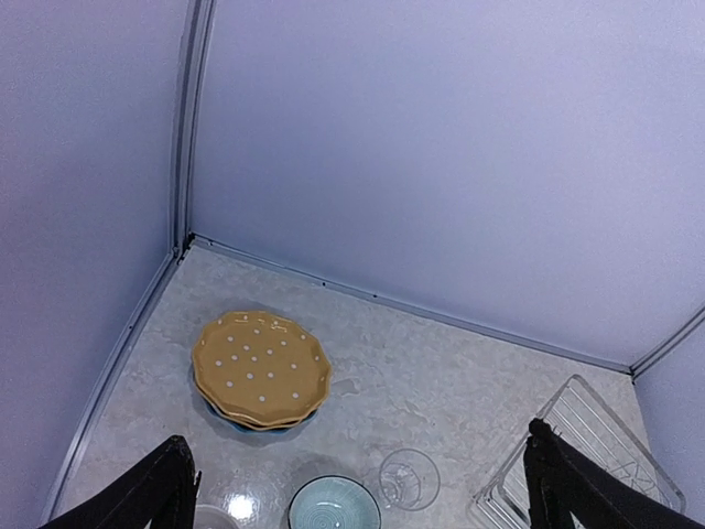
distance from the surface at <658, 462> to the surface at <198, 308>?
Approximately 1109 millimetres.
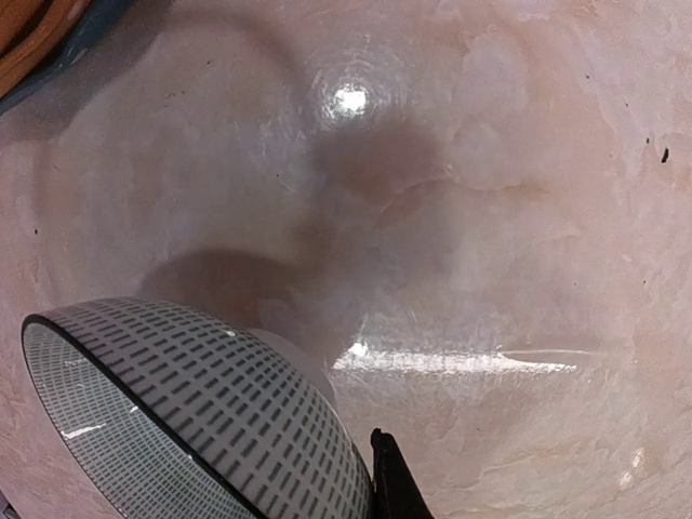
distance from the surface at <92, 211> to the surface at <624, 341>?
Approximately 233 millimetres.
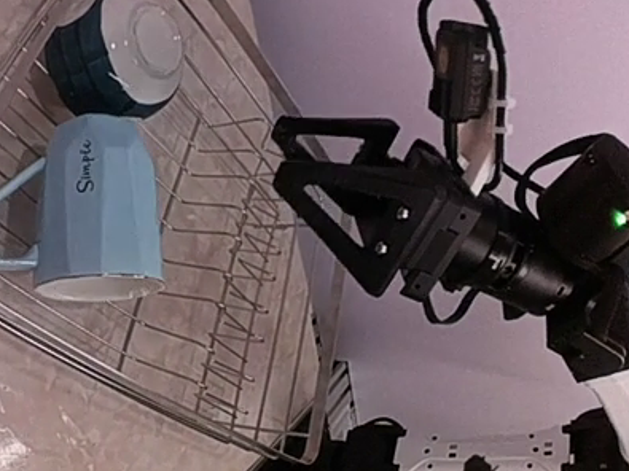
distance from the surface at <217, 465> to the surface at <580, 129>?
Approximately 582 millimetres.
